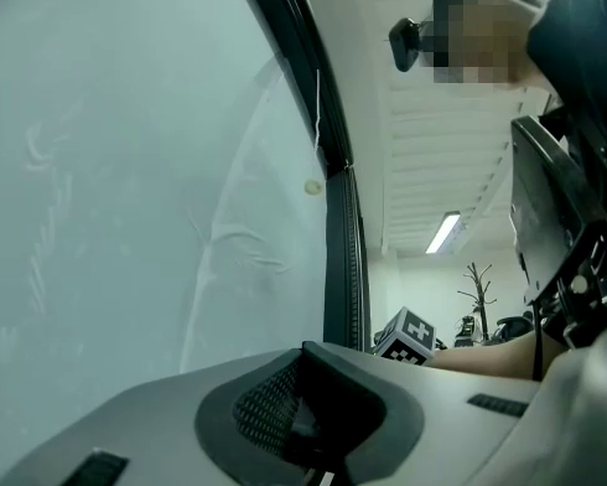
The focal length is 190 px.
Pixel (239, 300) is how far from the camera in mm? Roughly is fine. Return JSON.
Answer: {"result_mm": 168}
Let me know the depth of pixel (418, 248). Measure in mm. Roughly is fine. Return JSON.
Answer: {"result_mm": 3480}
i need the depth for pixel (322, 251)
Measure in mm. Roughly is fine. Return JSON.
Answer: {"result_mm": 509}
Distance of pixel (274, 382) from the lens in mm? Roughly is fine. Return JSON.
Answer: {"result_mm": 72}
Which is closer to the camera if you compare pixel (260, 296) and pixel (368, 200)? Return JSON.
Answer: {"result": "pixel (260, 296)"}
